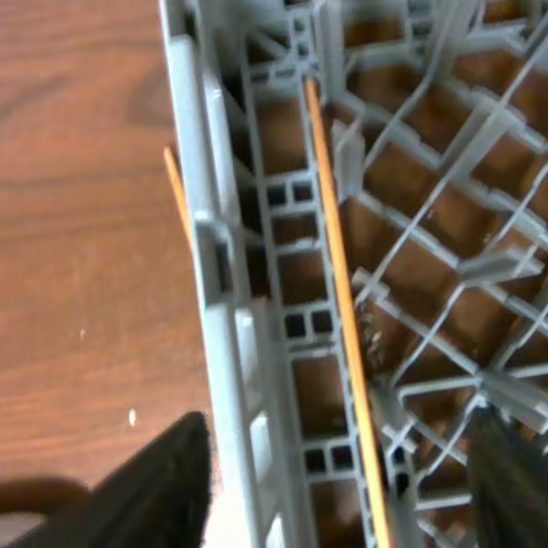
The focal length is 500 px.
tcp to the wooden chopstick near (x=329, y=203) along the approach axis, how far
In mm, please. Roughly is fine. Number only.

155

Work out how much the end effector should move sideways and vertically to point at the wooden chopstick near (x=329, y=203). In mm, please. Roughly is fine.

right by 0, up by 4

